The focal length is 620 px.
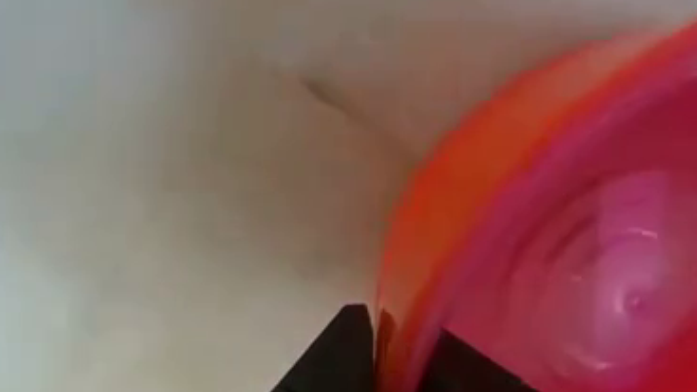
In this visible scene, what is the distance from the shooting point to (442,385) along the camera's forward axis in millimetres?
77

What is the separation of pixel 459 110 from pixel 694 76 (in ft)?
0.120

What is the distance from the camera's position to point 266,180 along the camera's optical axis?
0.364ft

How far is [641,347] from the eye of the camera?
0.117 metres

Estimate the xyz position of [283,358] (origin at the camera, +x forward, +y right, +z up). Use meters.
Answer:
(0.123, -0.013, -0.033)

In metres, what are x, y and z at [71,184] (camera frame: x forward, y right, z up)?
(0.106, -0.048, 0.002)

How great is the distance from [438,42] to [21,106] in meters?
0.070

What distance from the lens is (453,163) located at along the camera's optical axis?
0.344ft

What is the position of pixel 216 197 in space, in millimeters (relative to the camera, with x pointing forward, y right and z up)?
(111, -24, 0)

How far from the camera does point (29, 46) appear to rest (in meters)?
0.098

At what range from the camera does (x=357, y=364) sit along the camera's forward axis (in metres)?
0.080

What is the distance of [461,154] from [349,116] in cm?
2.0

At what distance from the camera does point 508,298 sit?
111 millimetres

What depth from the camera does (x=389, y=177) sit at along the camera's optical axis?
113mm

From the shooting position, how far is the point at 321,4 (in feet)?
0.338

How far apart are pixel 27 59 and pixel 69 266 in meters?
0.036

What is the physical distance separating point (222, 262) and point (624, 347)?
78 mm

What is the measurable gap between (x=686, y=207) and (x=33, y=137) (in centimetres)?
11.2
